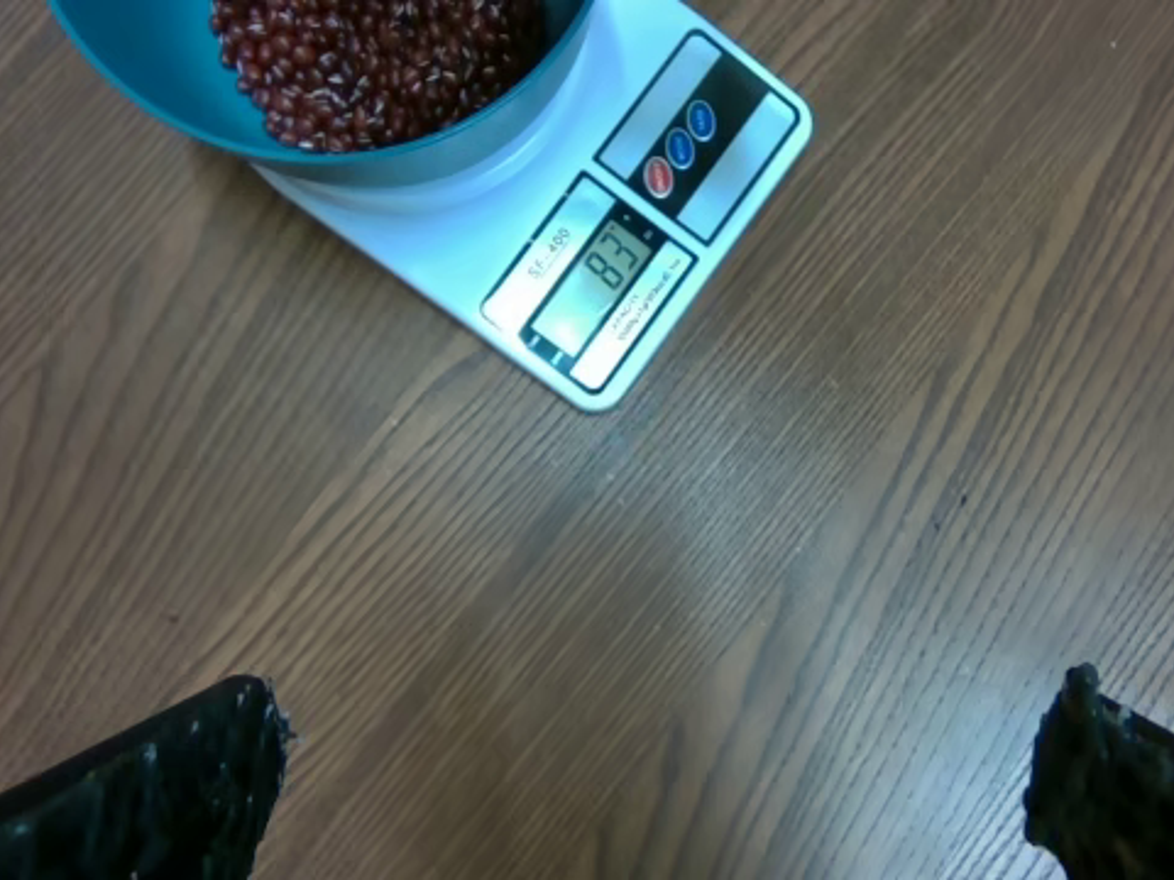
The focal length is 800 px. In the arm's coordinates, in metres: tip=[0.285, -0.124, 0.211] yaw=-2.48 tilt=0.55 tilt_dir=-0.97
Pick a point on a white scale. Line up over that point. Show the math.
White scale: at (566, 243)
Going straight down, the gripper lands at: (646, 580)
Gap right in the image: about -0.032 m
Gap up in the image: about 0.126 m
Image right, in the arm's axes = (cos(yaw), sin(yaw)) = (cos(-2.48), sin(-2.48)) = (-0.789, -0.614)
Image up, in the arm's axes = (-sin(yaw), cos(yaw)) = (0.614, -0.789)
Move = gap right * image right + gap up * image up = -0.032 * (-0.789, -0.614) + 0.126 * (0.614, -0.789) = (0.103, -0.080) m
Goal = tip + move = (0.285, -0.124) + (0.103, -0.080) = (0.388, -0.204) m
Distance to move = sqrt(0.103^2 + (-0.080)^2) = 0.130 m
Lined up before moving (within 0.02 m)? 0.130 >= 0.02, so no
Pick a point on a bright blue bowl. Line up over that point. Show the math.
Bright blue bowl: at (147, 40)
Going straight down, the gripper lands at: (646, 580)
Gap right in the image: about -0.156 m
Gap up in the image: about 0.167 m
Image right, in the arm's axes = (cos(yaw), sin(yaw)) = (cos(-2.48), sin(-2.48)) = (-0.789, -0.614)
Image up, in the arm's axes = (-sin(yaw), cos(yaw)) = (0.614, -0.789)
Move = gap right * image right + gap up * image up = -0.156 * (-0.789, -0.614) + 0.167 * (0.614, -0.789) = (0.226, -0.036) m
Goal = tip + move = (0.285, -0.124) + (0.226, -0.036) = (0.511, -0.160) m
Distance to move = sqrt(0.226^2 + (-0.036)^2) = 0.229 m
Lined up before moving (within 0.02 m)? 0.229 >= 0.02, so no
